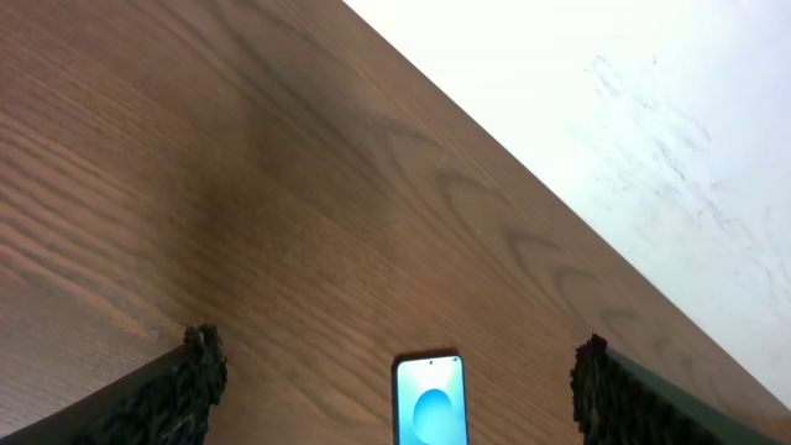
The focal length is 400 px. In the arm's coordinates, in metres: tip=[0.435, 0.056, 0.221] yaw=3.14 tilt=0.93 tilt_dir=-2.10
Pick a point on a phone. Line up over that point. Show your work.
Phone: pixel (429, 403)
Going straight down, the gripper lands at: (211, 352)
Offset right in the picture ≈ 0.181 m
Offset up in the picture ≈ -0.043 m
Picture right, in the arm's axes = (cos(yaw), sin(yaw)) = (cos(3.14), sin(3.14)) = (-1.000, 0.002)
Picture up, in the arm's axes = (-sin(yaw), cos(yaw)) = (-0.002, -1.000)
Move = offset right × picture right + offset up × picture up = 0.181 × (-1.000, 0.002) + (-0.043) × (-0.002, -1.000) = (-0.181, 0.043) m
Target = tip + move = (0.435, 0.056) + (-0.181, 0.043) = (0.254, 0.099) m
Distance to move = √((-0.181)² + 0.043²) = 0.186 m
Lined up to begin with (within 0.02 m)? 0.186 ≥ 0.02, so no
